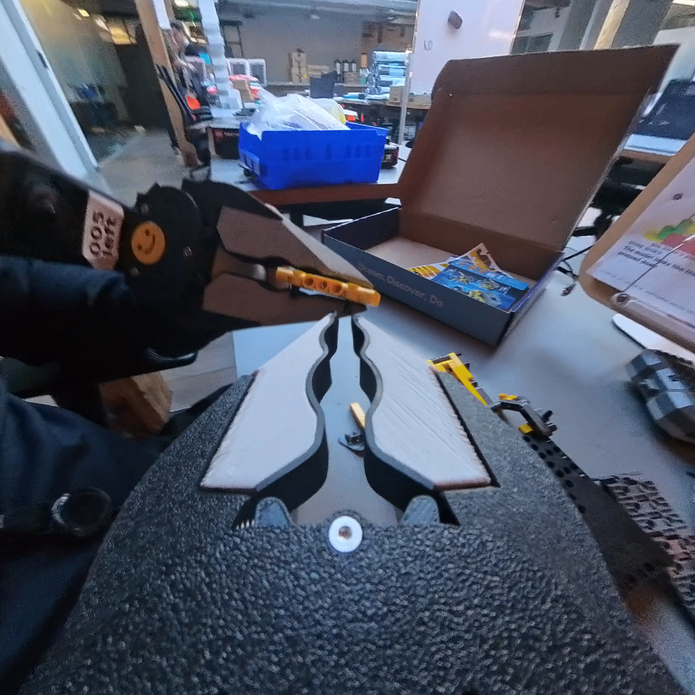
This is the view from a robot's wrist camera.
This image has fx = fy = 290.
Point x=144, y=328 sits 29.9 cm from the camera.
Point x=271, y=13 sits 496.5 cm from the camera.
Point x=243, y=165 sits 70.2 cm from the camera.
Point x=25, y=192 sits 12.2 cm from the camera.
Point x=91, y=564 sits 16.9 cm from the camera.
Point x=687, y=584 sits 18.9 cm from the camera.
